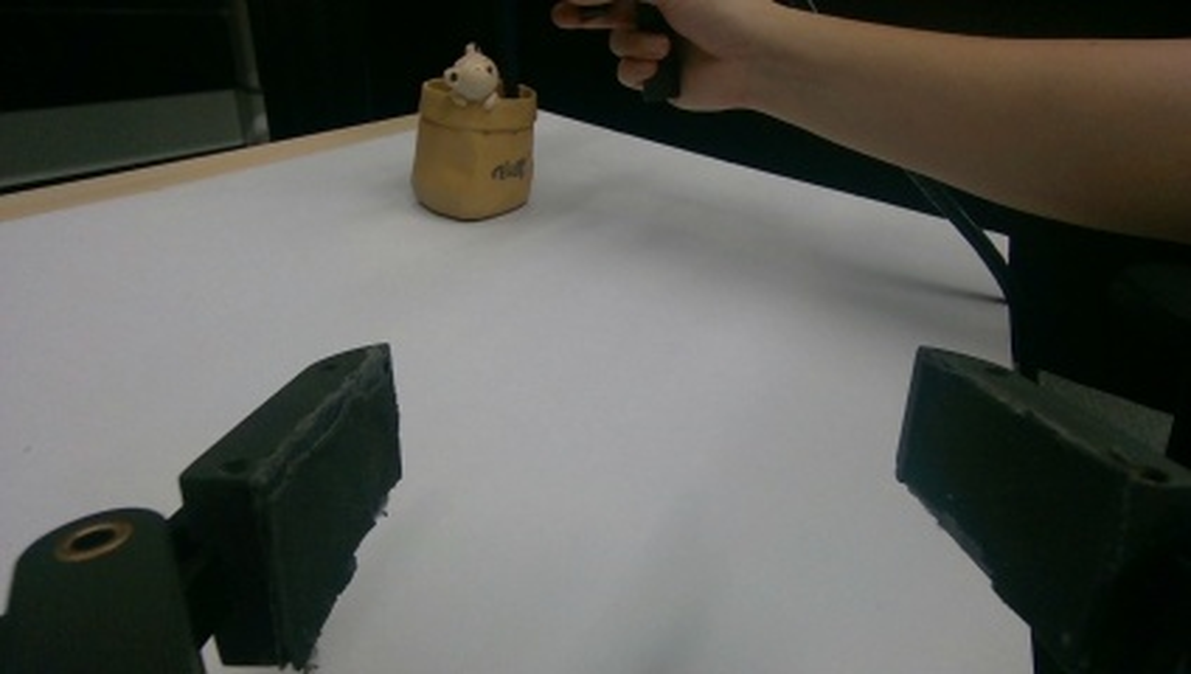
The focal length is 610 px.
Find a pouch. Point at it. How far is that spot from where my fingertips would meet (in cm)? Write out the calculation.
Where the fingertips would meet: pixel (647, 377), depth: about 11.4 cm
Pouch: pixel (476, 150), depth: about 38.4 cm
Ahead = object depth - fingertip depth = 38.4 - 11.4 = 27.0 cm
Right of the fingertips: about -8.5 cm
Down from the fingertips: about -12.5 cm
Total distance = sqrt(ahead^2 + right^2 + down^2) = sqrt(27.0^2 + (-8.5)^2 + (-12.5)^2) = 30.9 cm
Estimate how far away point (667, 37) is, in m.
0.371
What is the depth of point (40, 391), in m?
0.230
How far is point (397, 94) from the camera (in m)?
1.596
